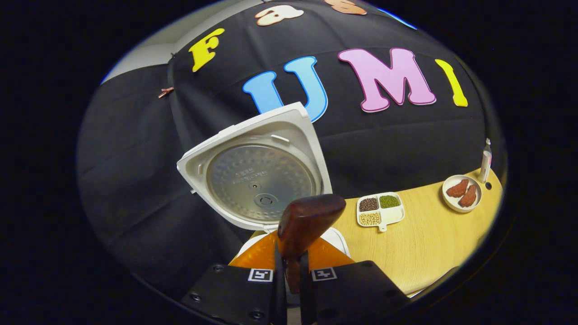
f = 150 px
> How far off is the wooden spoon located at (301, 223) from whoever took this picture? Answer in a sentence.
Along the camera's viewing axis, the wooden spoon located at (301, 223) is 2.9 inches out.
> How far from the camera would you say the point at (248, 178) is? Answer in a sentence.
The picture puts the point at (248, 178) at a depth of 8.3 inches.
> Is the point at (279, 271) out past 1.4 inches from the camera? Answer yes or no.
yes
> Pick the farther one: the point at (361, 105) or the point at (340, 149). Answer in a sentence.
Given the point at (361, 105) and the point at (340, 149), the farther one from the lens is the point at (340, 149).
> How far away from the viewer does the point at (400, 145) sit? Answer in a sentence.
The z-distance from the camera to the point at (400, 145) is 17.2 inches.
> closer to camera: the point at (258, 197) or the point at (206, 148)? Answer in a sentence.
Between the point at (258, 197) and the point at (206, 148), the one closer to the camera is the point at (206, 148).
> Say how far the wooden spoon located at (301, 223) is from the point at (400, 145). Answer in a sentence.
A straight line from the wooden spoon located at (301, 223) to the point at (400, 145) would be 22.5 inches long.
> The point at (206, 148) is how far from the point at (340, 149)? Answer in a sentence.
The point at (340, 149) and the point at (206, 148) sit about 18.2 inches from each other.
